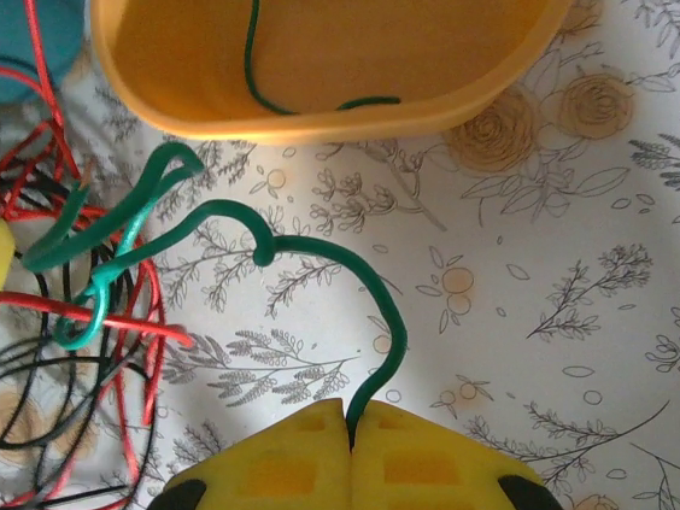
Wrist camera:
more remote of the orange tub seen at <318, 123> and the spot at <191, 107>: The spot at <191, 107>
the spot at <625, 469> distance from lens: 18.2 cm
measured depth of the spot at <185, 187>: 23.1 cm
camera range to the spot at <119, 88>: 16.4 cm
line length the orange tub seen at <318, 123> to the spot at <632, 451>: 17.1 cm
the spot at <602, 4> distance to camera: 18.3 cm
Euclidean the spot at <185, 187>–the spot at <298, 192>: 5.9 cm
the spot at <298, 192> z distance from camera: 21.7 cm
